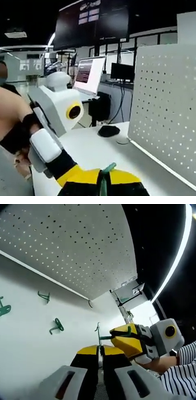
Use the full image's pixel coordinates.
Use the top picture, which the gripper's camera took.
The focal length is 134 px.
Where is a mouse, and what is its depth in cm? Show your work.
Position in the image: (108, 131)
Edge pixels: (98, 131), (119, 131)
Apparent span = 119 - 98 = 21 px
Actual span: about 9.7 cm
Depth = focal length * actual span / apparent span = 134 * 9.7 / 21 = 61.9 cm
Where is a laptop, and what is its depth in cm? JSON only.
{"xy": [89, 74], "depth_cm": 84.0}
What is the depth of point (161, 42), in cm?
348.0
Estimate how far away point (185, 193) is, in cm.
24.3
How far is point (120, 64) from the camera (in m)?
2.83
